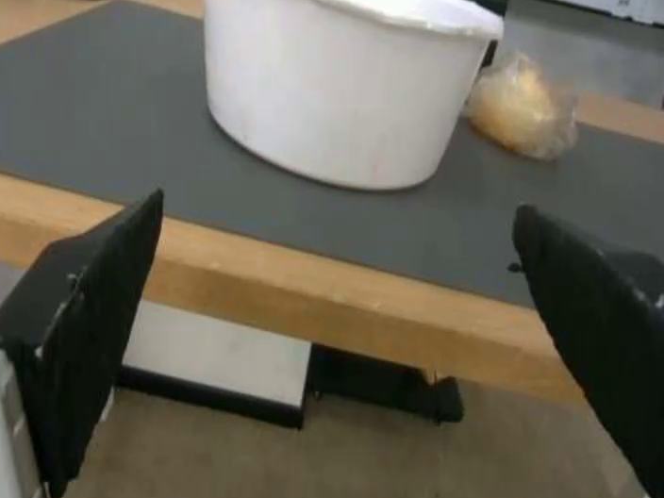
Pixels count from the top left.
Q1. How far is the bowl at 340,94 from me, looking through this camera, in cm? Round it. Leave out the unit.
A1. 27

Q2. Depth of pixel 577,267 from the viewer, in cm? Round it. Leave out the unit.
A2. 9

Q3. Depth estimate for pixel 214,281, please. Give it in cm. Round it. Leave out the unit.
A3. 23

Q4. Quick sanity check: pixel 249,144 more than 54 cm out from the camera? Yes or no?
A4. No

